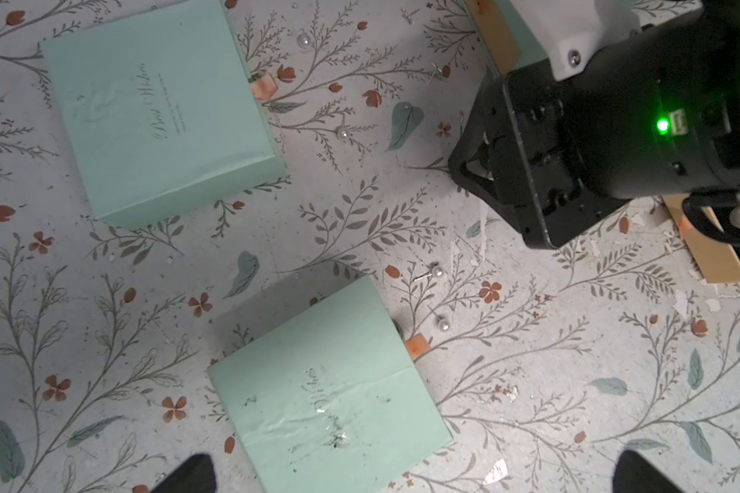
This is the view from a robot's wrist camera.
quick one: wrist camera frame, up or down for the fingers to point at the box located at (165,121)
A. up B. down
A
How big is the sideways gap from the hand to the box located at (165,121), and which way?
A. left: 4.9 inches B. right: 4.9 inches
A
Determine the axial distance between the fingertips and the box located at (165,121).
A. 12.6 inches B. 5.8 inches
B
